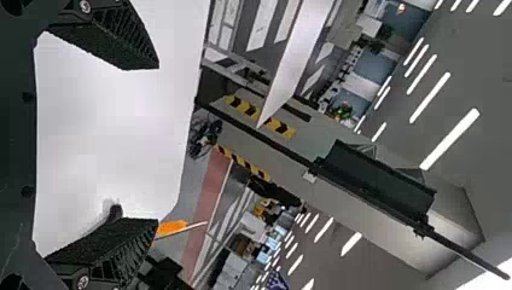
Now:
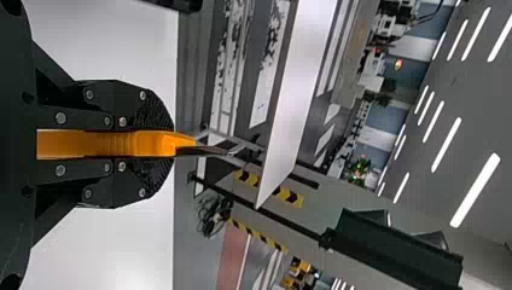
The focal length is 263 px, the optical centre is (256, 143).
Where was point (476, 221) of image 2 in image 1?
[441, 168]
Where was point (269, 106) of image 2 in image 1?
[268, 32]
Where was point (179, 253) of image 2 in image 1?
hidden
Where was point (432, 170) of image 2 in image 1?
[411, 121]
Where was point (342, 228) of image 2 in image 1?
[334, 157]
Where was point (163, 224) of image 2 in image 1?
[183, 115]
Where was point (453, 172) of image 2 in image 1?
[430, 124]
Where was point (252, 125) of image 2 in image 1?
[250, 48]
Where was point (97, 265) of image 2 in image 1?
[121, 141]
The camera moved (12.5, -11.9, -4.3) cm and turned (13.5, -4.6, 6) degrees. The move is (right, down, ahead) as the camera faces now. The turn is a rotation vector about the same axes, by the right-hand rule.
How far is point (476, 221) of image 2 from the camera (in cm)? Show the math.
Match in image 1: (441, 168)
Lens distortion: small
Without the rotation = (441, 168) rotated by (-13.5, 4.6, -6) degrees = (489, 213)
Disparity in x = 489 - 476 = 13 px
Pixels from centre = 489 - 256 = 233 px
Depth = (focal length * move right - pixels from centre * move ahead) / disparity = (263 * 12.5 - 233 * (-4.3)) / 13 = (3287.5 - (-1001.9)) / 13 = 4289.4 / 13 = 330.0 cm
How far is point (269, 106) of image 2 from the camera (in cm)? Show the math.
Match in image 1: (268, 32)
Lens distortion: small
Without the rotation = (268, 32) rotated by (-13.5, 4.6, -6) degrees = (280, 97)
Disparity in x = 280 - 269 = 11 px
Pixels from centre = 280 - 256 = 24 px
Depth = (focal length * move right - pixels from centre * move ahead) / disparity = (263 * 12.5 - 24 * (-4.3)) / 11 = (3287.5 - (-103.2)) / 11 = 3390.7 / 11 = 308.2 cm
